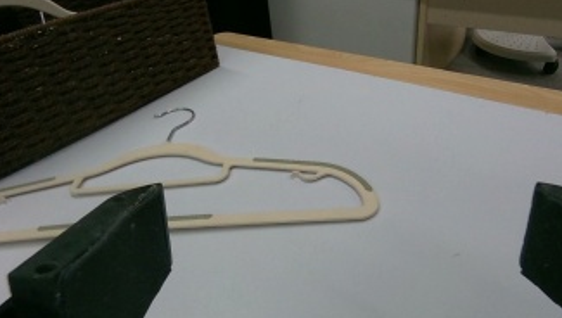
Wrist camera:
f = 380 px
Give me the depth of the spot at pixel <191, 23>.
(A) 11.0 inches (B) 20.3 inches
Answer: B
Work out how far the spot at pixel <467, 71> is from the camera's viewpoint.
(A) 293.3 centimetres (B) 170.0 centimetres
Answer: B
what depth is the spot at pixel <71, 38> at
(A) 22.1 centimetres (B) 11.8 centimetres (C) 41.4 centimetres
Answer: C
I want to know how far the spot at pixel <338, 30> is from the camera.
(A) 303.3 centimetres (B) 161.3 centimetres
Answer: B
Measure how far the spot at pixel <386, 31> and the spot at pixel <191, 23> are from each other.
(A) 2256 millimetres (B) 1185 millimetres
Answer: B
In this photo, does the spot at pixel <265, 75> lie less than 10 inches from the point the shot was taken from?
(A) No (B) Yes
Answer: A
